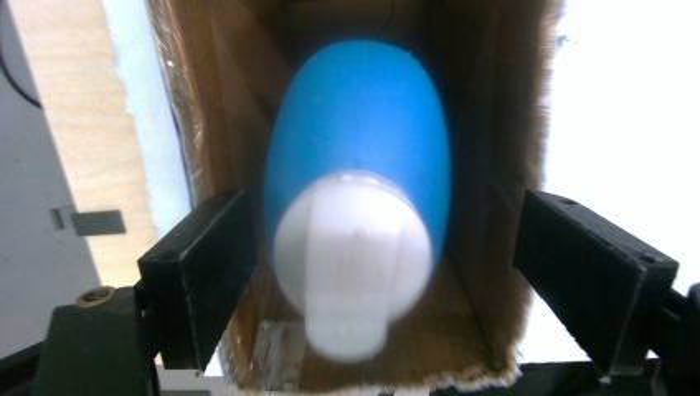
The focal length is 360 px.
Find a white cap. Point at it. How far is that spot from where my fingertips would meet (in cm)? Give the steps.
Where the fingertips would meet: pixel (380, 222), depth ≈ 11.4 cm
White cap: pixel (354, 264), depth ≈ 7.8 cm
Forward = object depth - fingertip depth = 7.8 - 11.4 = -3.6 cm
Right of the fingertips ≈ -0.9 cm
Down from the fingertips ≈ 0.7 cm
Total distance = sqrt(forward^2 + right^2 + down^2) = sqrt((-3.6)^2 + (-0.9)^2 + 0.7^2) = 3.8 cm
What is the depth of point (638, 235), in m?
0.269
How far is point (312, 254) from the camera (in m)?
0.078
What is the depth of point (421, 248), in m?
0.078
